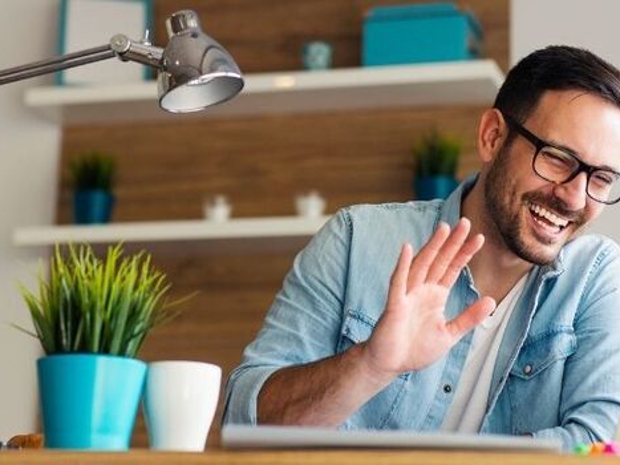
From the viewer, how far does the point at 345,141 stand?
3954mm

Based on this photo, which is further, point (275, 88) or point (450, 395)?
point (275, 88)

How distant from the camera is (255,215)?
13.1 ft

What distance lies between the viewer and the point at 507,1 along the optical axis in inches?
153

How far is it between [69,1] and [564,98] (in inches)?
86.3

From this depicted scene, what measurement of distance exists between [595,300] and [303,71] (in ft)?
5.94

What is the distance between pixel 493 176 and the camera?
2.38m

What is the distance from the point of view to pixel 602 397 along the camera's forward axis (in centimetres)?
218

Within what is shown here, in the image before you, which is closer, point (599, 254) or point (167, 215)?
point (599, 254)

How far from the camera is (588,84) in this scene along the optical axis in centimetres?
232

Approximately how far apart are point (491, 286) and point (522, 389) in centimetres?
20

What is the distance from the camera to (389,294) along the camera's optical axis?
1736 mm

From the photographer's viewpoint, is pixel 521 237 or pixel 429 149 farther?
pixel 429 149

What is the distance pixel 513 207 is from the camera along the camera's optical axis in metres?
2.32

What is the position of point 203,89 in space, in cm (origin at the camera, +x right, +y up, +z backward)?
(-18, 24, -239)

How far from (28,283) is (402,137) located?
1171mm

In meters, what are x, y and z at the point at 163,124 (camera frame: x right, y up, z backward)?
(-0.43, 0.32, -4.11)

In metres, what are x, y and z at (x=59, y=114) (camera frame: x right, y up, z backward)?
(-0.74, 0.34, -4.12)

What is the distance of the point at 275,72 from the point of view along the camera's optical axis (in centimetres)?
403

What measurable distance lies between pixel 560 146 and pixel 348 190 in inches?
65.8

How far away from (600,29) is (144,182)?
4.54ft
